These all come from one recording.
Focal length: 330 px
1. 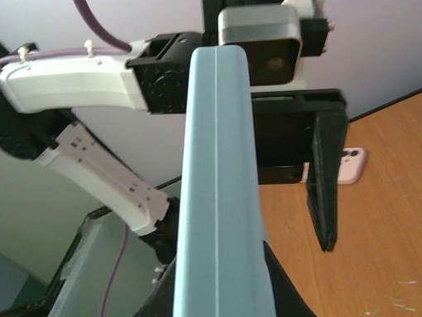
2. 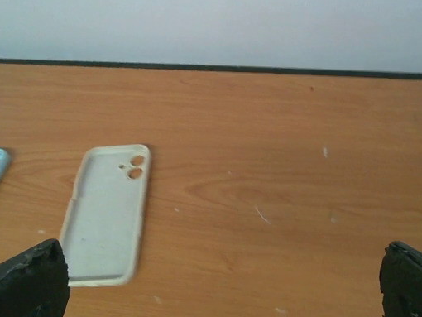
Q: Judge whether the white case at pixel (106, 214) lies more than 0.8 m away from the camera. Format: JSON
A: {"result": false}
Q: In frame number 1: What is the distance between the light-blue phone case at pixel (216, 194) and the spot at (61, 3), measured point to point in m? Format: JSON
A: {"result_m": 0.707}
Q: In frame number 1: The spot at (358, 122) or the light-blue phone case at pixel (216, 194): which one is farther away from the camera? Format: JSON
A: {"result": "spot at (358, 122)"}
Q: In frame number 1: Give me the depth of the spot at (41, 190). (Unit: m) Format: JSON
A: {"result_m": 1.112}
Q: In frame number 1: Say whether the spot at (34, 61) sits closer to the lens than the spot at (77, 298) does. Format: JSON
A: {"result": true}
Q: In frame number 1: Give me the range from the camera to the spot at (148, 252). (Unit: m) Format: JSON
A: {"result_m": 0.746}
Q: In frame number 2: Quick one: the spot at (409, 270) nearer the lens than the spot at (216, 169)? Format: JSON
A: {"result": true}
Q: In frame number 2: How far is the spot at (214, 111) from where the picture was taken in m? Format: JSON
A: {"result_m": 0.405}
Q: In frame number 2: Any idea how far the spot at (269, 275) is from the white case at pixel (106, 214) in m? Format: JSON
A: {"result_m": 0.167}
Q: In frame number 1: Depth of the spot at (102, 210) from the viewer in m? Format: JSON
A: {"result_m": 1.055}
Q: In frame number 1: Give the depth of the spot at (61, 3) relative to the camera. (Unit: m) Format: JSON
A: {"result_m": 0.627}
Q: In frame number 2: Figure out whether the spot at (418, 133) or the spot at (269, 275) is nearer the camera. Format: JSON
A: {"result": "spot at (269, 275)"}
